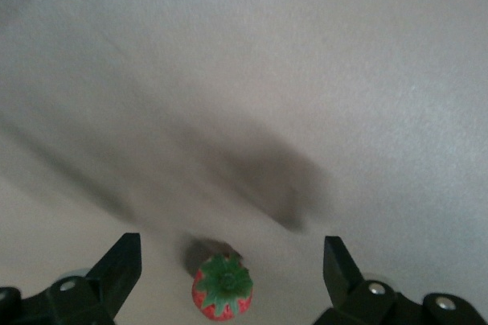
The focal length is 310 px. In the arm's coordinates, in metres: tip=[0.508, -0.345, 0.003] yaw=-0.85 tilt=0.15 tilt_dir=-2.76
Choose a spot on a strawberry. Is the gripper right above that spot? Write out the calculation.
Strawberry: at (222, 290)
Where the gripper would land: (234, 243)
Error right in the picture ≈ -0.005 m
Error up in the picture ≈ -0.017 m
Picture right, in the arm's axes = (cos(yaw), sin(yaw)) = (cos(-0.85), sin(-0.85)) = (0.660, -0.751)
Picture up, in the arm's axes = (-sin(yaw), cos(yaw)) = (0.751, 0.660)
Move = error right × picture right + error up × picture up = -0.005 × (0.660, -0.751) + (-0.017) × (0.751, 0.660) = (-0.016, -0.007) m
Goal = tip + move = (0.508, -0.345) + (-0.016, -0.007) = (0.492, -0.352) m
Distance to move = √((-0.016)² + (-0.007)²) = 0.017 m
Lined up (within 0.02 m)? 0.017 < 0.02, so yes
